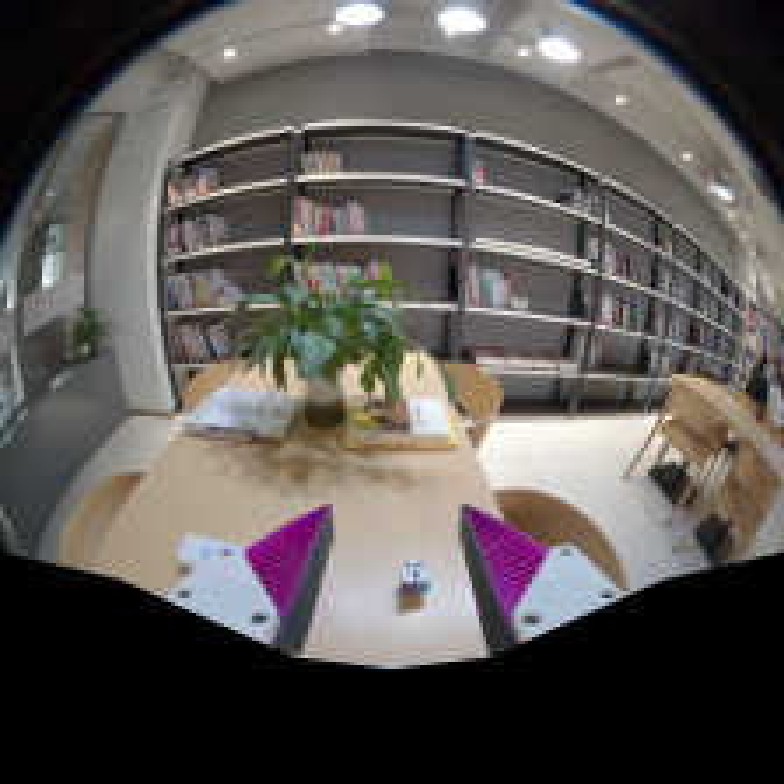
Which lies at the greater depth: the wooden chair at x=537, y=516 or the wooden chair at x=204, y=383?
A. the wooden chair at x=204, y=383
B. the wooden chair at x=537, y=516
A. the wooden chair at x=204, y=383
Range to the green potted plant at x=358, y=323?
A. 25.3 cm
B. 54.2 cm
B. 54.2 cm
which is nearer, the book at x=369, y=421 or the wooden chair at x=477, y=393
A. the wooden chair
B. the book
B. the book
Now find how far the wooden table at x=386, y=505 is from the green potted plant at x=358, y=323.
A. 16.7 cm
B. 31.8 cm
B. 31.8 cm
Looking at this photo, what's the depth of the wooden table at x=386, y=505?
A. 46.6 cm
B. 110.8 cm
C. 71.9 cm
A. 46.6 cm
